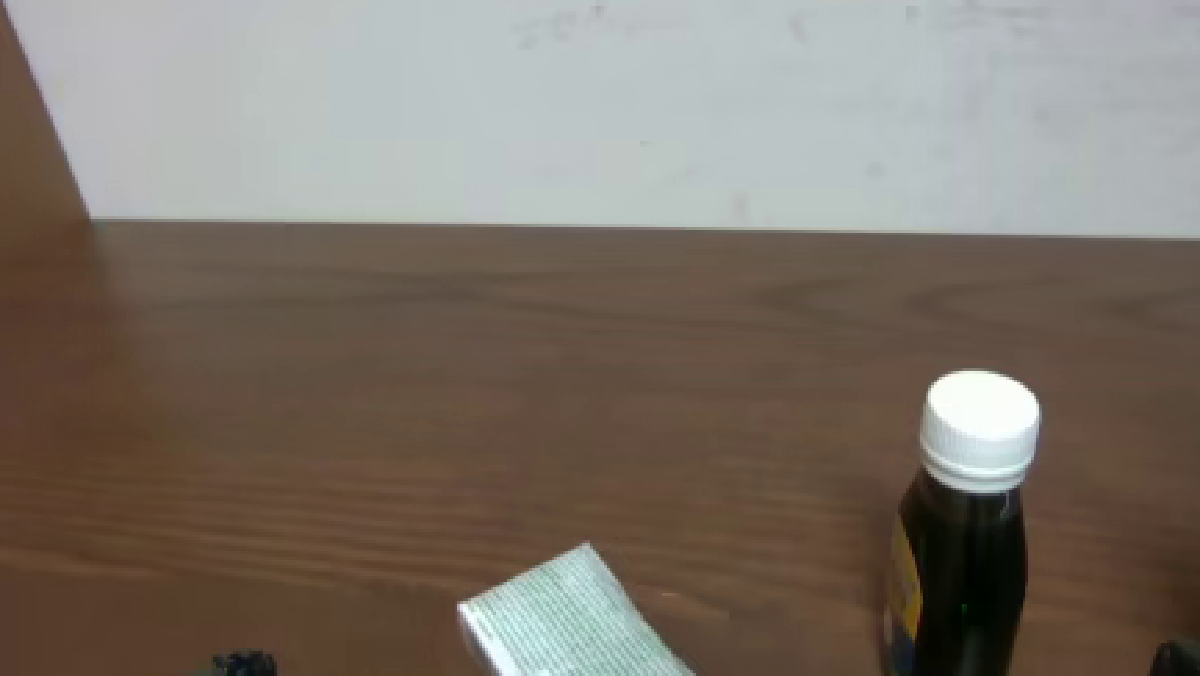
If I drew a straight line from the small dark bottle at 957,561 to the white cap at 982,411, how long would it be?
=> 4.3 cm
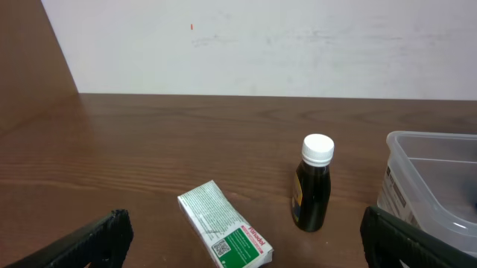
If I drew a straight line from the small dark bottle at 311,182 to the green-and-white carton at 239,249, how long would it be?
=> 9.6 cm
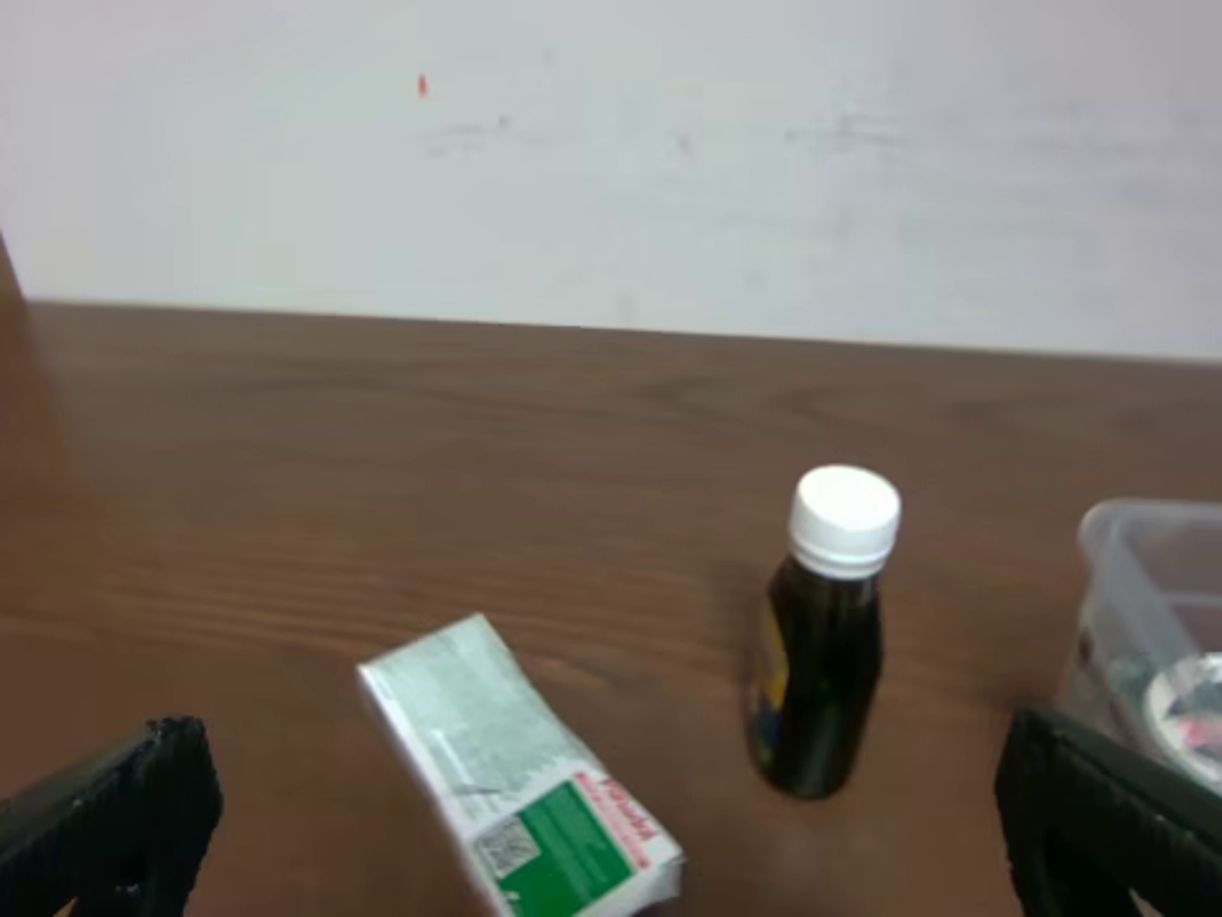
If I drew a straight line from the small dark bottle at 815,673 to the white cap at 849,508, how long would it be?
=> 5.4 cm
